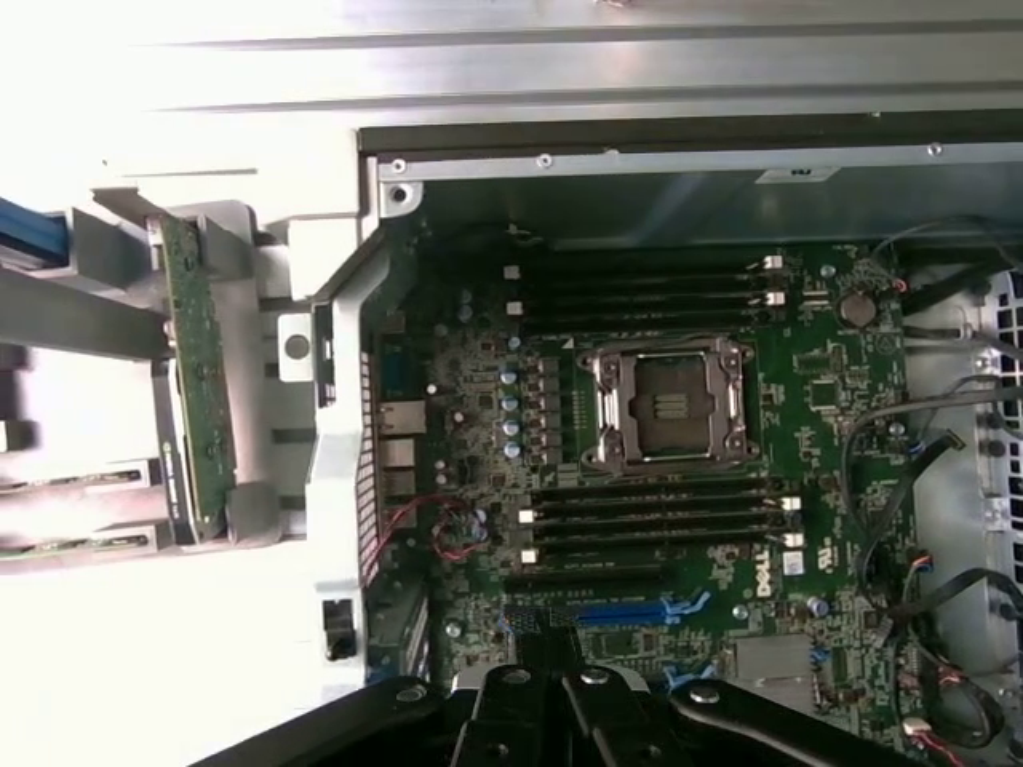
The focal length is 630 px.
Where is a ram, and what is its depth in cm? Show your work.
Pixel: (200, 376)
Edges: (183, 220), (220, 534)
Span in the image = sqrt((220 - 183)^2 + (534 - 220)^2) = 316 px
True span ≈ 16.3 cm
Distance from the camera = focal length * true span / span in the image = 630 * 16.3 / 316 = 32.5 cm
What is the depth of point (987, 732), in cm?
35.6
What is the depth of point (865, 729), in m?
0.364
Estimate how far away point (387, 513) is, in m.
0.340
